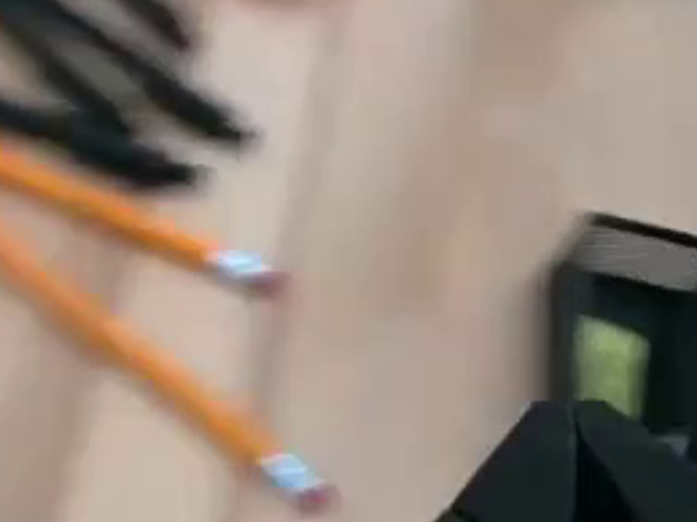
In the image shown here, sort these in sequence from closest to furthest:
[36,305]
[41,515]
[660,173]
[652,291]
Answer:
[41,515]
[36,305]
[652,291]
[660,173]

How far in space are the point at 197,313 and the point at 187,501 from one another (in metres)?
0.06

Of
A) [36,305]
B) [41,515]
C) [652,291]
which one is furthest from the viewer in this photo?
[652,291]

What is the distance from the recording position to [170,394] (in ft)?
0.81

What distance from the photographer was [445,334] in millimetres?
277

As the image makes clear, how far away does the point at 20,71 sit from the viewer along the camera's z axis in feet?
0.97

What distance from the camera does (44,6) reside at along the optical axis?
0.31m

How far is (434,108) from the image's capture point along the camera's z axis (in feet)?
1.07

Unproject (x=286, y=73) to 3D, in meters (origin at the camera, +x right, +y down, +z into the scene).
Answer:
(-0.021, -0.066, 0.319)

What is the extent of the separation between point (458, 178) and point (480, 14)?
88 millimetres

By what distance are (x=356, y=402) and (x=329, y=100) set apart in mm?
115

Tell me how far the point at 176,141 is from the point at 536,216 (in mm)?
125

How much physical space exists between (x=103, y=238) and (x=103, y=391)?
1.91 inches

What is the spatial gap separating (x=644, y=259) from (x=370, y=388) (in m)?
0.10

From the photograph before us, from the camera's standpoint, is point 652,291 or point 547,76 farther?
point 547,76

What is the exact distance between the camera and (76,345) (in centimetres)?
25.1

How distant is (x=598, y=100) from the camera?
349 mm

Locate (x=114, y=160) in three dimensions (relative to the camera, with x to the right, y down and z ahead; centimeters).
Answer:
(-7.0, -3.1, 28.1)

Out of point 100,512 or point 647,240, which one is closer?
point 100,512

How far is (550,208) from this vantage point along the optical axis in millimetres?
313

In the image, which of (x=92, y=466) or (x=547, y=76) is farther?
(x=547, y=76)

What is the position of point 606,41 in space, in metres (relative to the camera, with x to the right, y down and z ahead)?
(0.112, -0.095, 0.369)

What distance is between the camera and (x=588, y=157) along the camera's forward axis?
33.1cm
